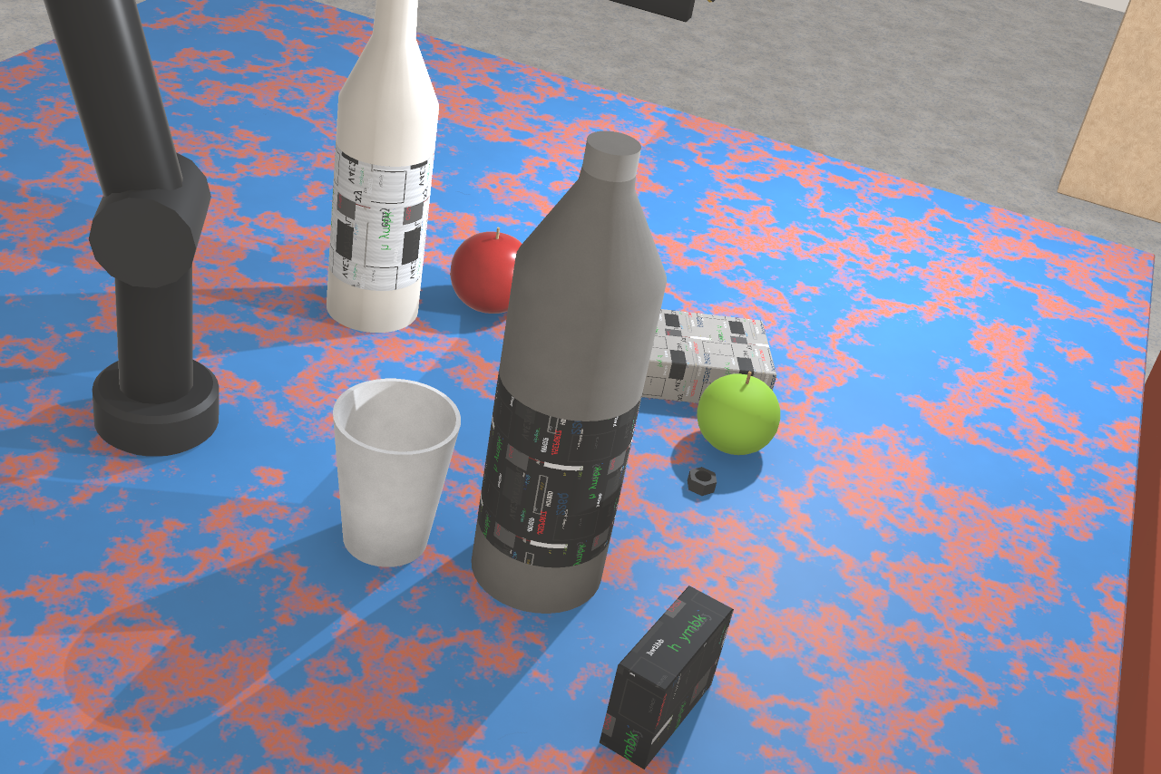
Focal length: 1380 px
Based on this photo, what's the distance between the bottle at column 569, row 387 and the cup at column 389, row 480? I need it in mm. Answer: 139 millimetres.
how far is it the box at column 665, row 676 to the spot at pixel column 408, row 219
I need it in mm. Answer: 461 millimetres.
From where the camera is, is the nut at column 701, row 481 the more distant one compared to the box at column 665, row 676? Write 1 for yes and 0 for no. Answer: 1
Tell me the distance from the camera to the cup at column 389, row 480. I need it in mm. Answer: 849 millimetres.
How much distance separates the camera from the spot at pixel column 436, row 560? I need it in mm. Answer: 915 millimetres.
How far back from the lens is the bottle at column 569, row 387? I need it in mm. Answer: 789 millimetres.
